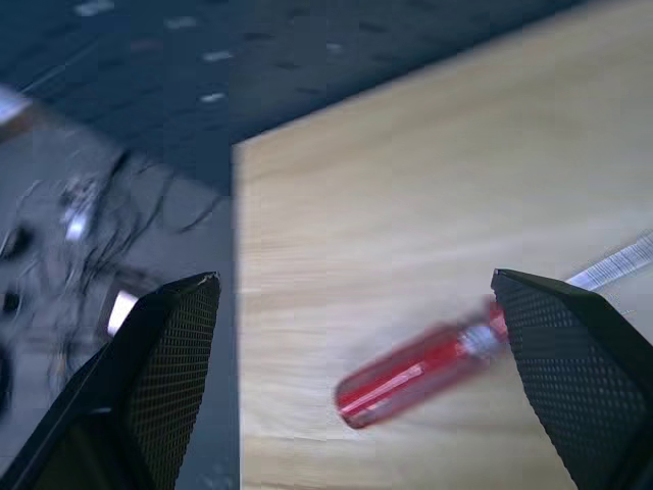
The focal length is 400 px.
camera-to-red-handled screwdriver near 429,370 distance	17 centimeters
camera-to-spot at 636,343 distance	7 centimeters
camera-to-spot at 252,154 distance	29 centimeters
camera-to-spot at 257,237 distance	26 centimeters
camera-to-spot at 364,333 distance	21 centimeters
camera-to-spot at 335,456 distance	20 centimeters
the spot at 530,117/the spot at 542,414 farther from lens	The spot at 530,117
